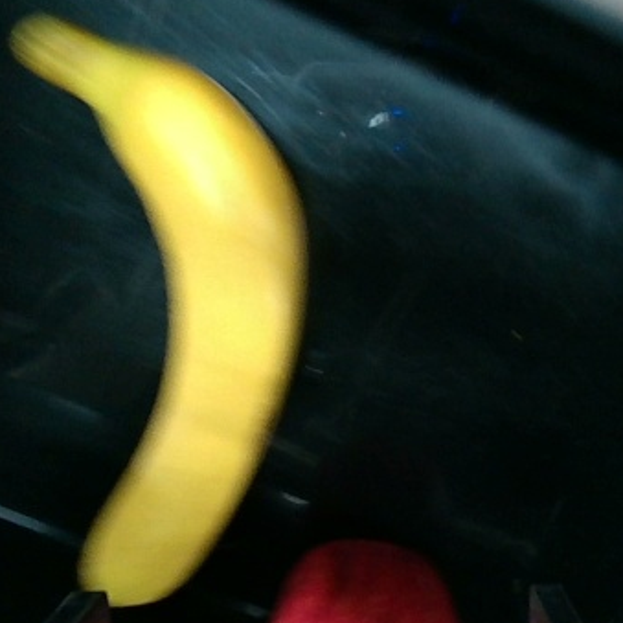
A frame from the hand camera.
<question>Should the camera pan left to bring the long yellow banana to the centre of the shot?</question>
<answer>Yes.</answer>
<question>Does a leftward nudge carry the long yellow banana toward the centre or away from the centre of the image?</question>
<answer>Away from the centre.</answer>
